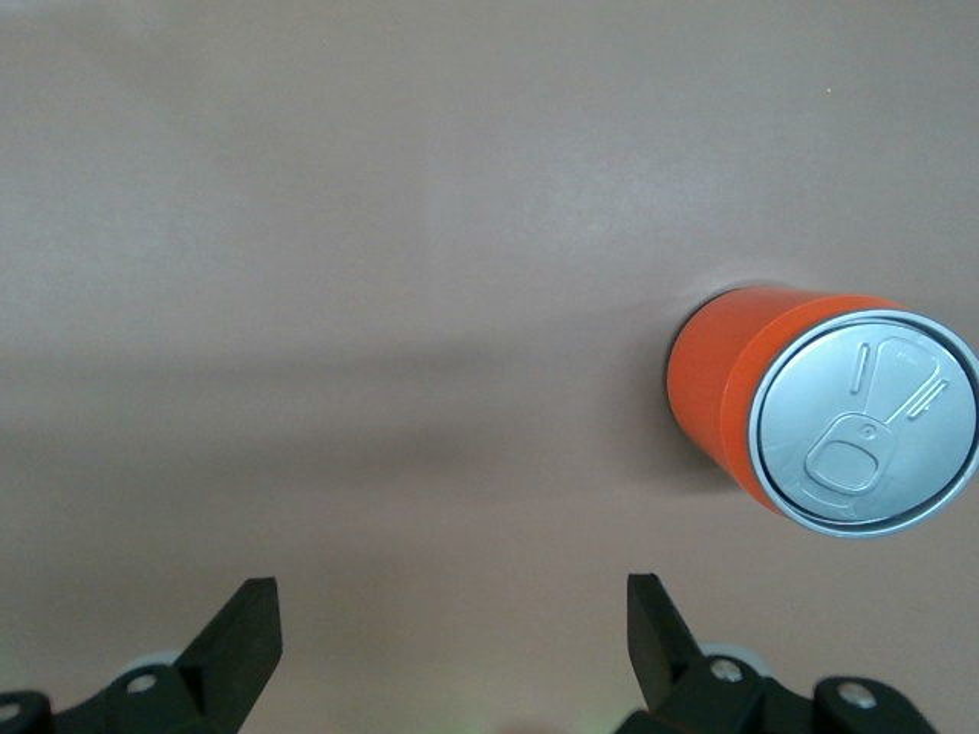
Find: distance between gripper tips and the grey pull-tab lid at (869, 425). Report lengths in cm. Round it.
Looks like 37 cm.
